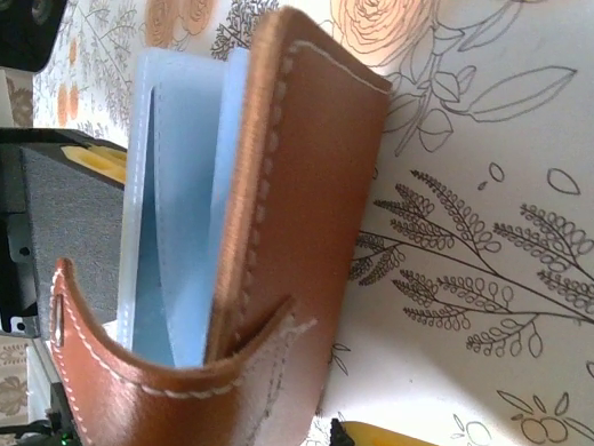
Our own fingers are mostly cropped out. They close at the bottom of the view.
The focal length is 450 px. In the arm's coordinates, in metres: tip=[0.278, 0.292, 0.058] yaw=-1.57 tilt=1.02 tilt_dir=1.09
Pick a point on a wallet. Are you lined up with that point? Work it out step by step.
Wallet: pixel (254, 146)
Going straight down, the gripper lands at: (402, 401)
Error right in the picture ~ 0.023 m (measured in the arm's xy plane; from this camera angle, the point appears left of the landing spot)
Error up in the picture ~ 0.055 m
Picture right, in the arm's axes = (cos(yaw), sin(yaw)) = (cos(-1.57), sin(-1.57)) = (0.001, -1.000)
Picture up, in the arm's axes = (-sin(yaw), cos(yaw)) = (1.000, 0.001)
Move = error right * picture right + error up * picture up = 0.023 * (0.001, -1.000) + 0.055 * (1.000, 0.001) = (0.055, -0.023) m
Goal = tip + move = (0.278, 0.292) + (0.055, -0.023) = (0.333, 0.269) m
Length of the move = sqrt(0.055**2 + (-0.023)**2) = 0.060 m
Lined up (within 0.02 m)? 0.060 >= 0.02, so no
